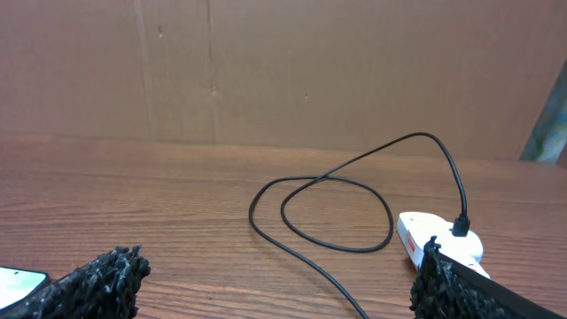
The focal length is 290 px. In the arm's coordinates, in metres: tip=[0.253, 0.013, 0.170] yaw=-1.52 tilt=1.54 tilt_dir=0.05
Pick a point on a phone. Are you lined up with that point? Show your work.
Phone: at (22, 282)
Where the gripper would land, going straight down: below the picture
Error right in the picture ≈ -0.257 m
Error up in the picture ≈ 0.131 m
Picture right, in the arm's axes = (cos(yaw), sin(yaw)) = (cos(-1.52), sin(-1.52)) = (0.051, -0.999)
Picture up, in the arm's axes = (-sin(yaw), cos(yaw)) = (0.999, 0.051)
Move = error right * picture right + error up * picture up = -0.257 * (0.051, -0.999) + 0.131 * (0.999, 0.051) = (0.118, 0.263) m
New position = tip + move = (0.253, 0.013) + (0.118, 0.263) = (0.371, 0.276) m
Length of the move = sqrt(0.118^2 + 0.263^2) = 0.288 m
Lined up (within 0.02 m)? 0.288 >= 0.02, so no
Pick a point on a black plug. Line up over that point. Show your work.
Black plug: at (462, 225)
Where the gripper would land, going straight down: below the picture
Error right in the picture ≈ 0.189 m
Error up in the picture ≈ 0.163 m
Picture right, in the arm's axes = (cos(yaw), sin(yaw)) = (cos(-1.52), sin(-1.52)) = (0.051, -0.999)
Picture up, in the arm's axes = (-sin(yaw), cos(yaw)) = (0.999, 0.051)
Move = error right * picture right + error up * picture up = 0.189 * (0.051, -0.999) + 0.163 * (0.999, 0.051) = (0.172, -0.180) m
New position = tip + move = (0.253, 0.013) + (0.172, -0.180) = (0.425, -0.167) m
Length of the move = sqrt(0.172^2 + (-0.180)^2) = 0.249 m
Lined up already (within 0.02 m)? 0.249 >= 0.02, so no
